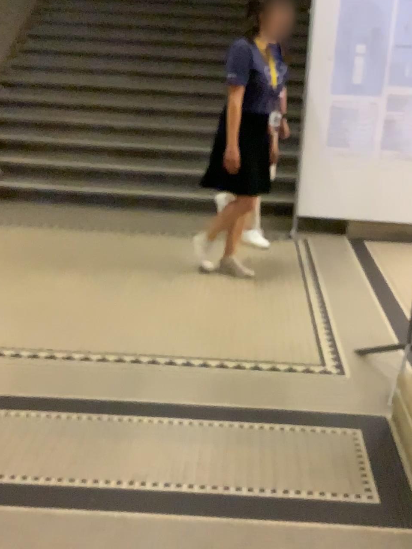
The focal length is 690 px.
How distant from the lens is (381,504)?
2.25m

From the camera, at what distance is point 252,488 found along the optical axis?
233cm

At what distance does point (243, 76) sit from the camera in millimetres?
4172

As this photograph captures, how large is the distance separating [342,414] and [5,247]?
2.96m

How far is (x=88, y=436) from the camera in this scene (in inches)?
103

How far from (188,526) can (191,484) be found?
220mm

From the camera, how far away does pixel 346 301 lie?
161 inches

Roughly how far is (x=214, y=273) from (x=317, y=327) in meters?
1.01

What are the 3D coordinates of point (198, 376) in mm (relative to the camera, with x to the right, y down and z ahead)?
(-35, 459, 3124)

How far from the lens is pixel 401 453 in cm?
252

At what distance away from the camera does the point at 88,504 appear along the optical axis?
222 centimetres

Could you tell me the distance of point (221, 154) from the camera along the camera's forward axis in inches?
167

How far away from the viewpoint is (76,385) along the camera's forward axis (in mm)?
2995

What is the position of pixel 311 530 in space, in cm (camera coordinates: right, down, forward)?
(33, 80, 213)

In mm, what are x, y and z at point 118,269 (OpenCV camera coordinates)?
(-574, -30, 4531)
